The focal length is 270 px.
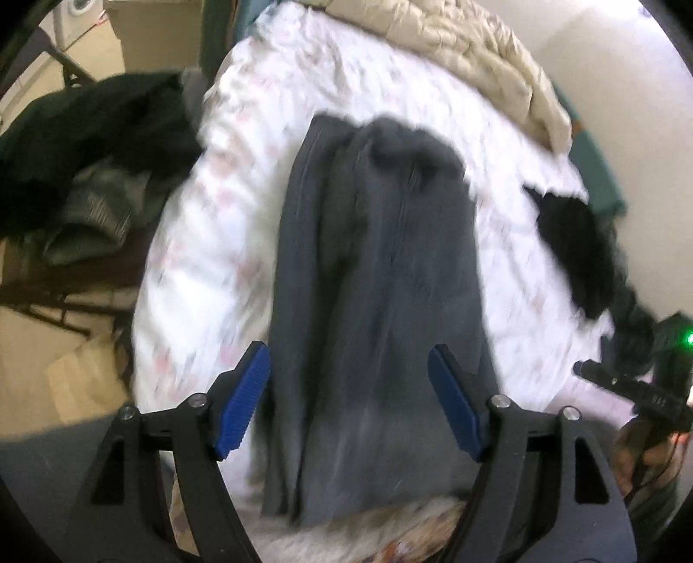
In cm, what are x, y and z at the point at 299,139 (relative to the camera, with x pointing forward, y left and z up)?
(32.1, 6.2, 18.9)

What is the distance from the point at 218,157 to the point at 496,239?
1.477 ft

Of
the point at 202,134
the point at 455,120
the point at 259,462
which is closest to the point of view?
the point at 259,462

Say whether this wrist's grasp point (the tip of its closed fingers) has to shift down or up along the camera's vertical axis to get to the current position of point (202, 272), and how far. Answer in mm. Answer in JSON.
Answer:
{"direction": "up", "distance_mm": 42}

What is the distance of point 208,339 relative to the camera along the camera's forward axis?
0.211 meters

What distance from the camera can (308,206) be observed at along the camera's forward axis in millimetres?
275

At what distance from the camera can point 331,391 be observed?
218 mm

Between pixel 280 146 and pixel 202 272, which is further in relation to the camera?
pixel 280 146

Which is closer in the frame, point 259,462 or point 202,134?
point 259,462

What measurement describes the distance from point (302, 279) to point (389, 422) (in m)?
0.166

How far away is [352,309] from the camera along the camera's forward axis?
24.0cm

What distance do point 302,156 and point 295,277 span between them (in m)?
0.147

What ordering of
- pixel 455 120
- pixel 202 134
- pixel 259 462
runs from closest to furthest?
pixel 259 462
pixel 202 134
pixel 455 120

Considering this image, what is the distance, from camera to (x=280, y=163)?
0.296m

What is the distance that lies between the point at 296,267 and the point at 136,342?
173 millimetres

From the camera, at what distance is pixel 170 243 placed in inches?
8.53

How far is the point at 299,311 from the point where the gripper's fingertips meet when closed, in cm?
12.0

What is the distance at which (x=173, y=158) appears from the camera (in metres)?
0.219

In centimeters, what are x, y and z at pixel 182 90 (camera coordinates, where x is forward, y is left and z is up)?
(23.3, 21.3, 24.7)

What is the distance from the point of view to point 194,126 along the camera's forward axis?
0.796 feet

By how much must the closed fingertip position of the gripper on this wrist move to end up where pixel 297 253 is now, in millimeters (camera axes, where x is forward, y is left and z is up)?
(127, 47, 60)

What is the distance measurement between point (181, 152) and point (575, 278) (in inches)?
30.88

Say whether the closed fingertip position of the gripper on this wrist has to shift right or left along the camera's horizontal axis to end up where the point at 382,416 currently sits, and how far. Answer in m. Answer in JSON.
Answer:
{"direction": "right", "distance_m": 0.036}

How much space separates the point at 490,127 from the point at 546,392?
64.6 cm

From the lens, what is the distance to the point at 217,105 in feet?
0.886

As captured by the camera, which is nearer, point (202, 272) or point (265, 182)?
point (202, 272)

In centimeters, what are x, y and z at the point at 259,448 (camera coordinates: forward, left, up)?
(20.9, 8.3, -16.2)
